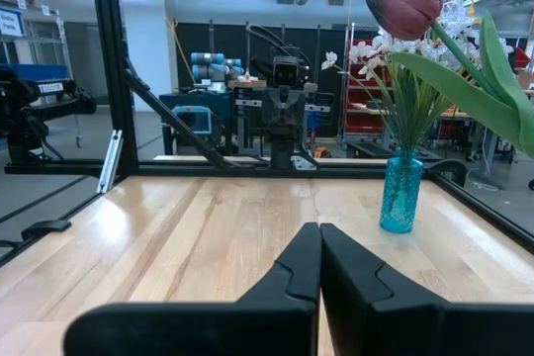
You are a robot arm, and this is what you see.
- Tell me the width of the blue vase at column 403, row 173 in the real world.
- 5 cm.
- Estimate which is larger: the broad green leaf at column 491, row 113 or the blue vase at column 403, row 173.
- The blue vase.
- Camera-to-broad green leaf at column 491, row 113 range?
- 19 cm.
